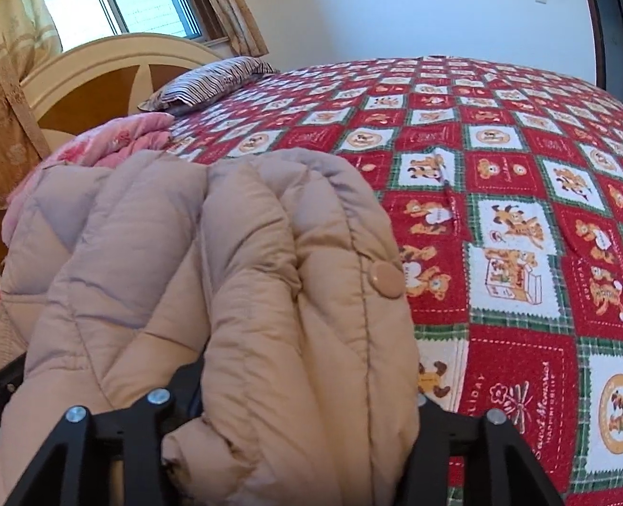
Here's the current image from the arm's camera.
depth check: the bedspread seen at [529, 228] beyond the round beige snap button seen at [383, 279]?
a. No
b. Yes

b. Yes

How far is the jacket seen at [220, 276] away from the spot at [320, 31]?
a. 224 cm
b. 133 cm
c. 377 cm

a. 224 cm

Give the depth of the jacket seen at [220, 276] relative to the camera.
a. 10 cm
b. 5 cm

a. 10 cm

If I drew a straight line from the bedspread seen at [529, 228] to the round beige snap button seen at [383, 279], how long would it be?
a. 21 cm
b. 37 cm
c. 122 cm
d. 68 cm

a. 21 cm

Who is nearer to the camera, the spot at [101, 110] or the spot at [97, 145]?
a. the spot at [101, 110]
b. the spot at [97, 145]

b. the spot at [97, 145]

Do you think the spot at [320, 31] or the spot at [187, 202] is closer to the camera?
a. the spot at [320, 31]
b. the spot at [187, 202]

b. the spot at [187, 202]

